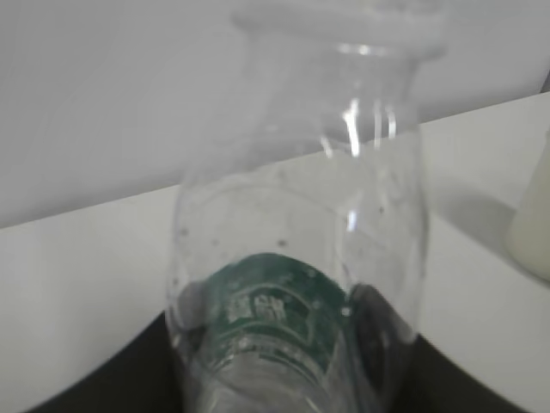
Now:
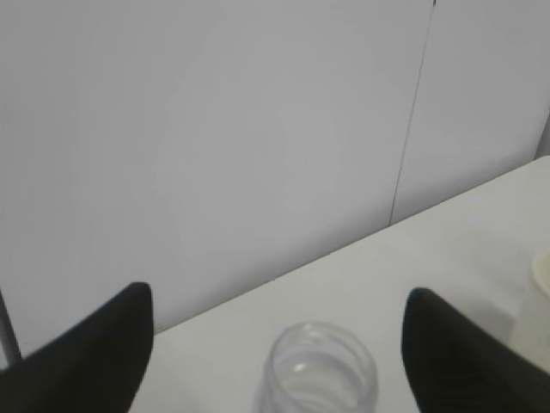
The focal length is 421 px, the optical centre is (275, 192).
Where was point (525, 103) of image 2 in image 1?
[539, 25]
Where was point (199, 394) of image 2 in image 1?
[167, 254]
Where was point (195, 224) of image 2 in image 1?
[173, 66]
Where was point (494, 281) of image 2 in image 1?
[501, 185]
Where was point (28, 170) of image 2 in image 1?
out of view
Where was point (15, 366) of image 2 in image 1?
on the gripper
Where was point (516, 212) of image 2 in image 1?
[522, 132]
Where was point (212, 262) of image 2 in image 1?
[191, 125]
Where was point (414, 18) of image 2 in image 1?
out of view
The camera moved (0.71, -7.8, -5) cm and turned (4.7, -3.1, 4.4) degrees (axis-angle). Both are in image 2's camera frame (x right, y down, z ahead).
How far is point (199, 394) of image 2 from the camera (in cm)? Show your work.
In image 1: (167, 254)
Lens distortion: small
Corrected for the turn = (167, 254) rotated by (-4.7, 3.1, -4.4) degrees = (196, 296)
Shift in y = 296 - 394 = -98 px
Pixels from centre = 296 - 192 = 104 px
Depth = (focal length * move down - pixels from centre * move ahead) / shift = (421 * (-7.8) - 104 * (-5)) / (-98) = (-3283.8 - (-520)) / (-98) = -2763.8 / (-98) = 28.2 cm
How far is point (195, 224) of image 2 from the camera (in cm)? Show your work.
In image 1: (173, 66)
Lens distortion: small
Corrected for the turn = (173, 66) rotated by (-4.7, 3.1, -4.4) degrees = (191, 111)
Shift in y = 111 - 224 = -113 px
Pixels from centre = 111 - 192 = -81 px
Depth = (focal length * move down - pixels from centre * move ahead) / shift = (421 * (-7.8) - (-81) * (-5)) / (-113) = (-3283.8 - 405) / (-113) = -3688.8 / (-113) = 32.6 cm
